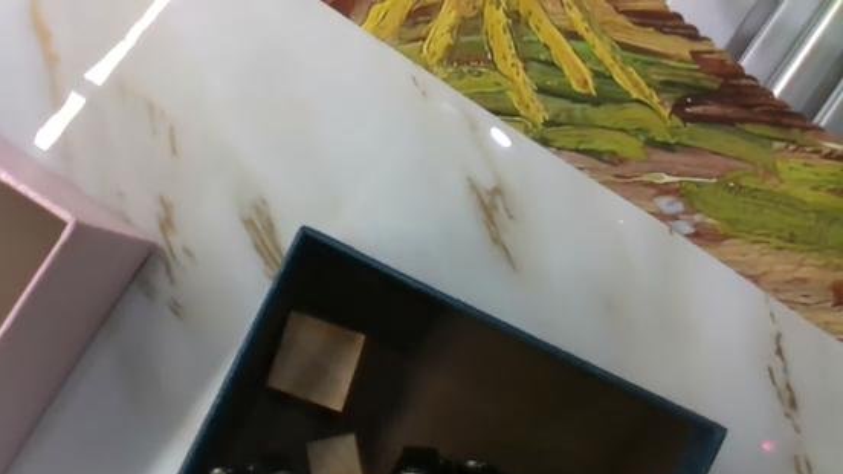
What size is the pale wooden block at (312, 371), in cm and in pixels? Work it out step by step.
Real size: about 3.0 cm
Edge pixels: (304, 398), (329, 322)
Size in pixels = sqrt((329 - 304)^2 + (398 - 322)^2) = 80 px
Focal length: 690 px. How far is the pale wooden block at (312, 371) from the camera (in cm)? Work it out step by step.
Depth = focal length * real size / size in pixels = 690 * 3.0 / 80 = 25.9 cm
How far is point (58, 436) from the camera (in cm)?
29.5
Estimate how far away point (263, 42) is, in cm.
29.9
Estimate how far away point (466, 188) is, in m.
0.290
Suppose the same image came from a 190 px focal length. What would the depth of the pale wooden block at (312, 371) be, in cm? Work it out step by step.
Depth = focal length * real size / size in pixels = 190 * 3.0 / 80 = 7.1 cm
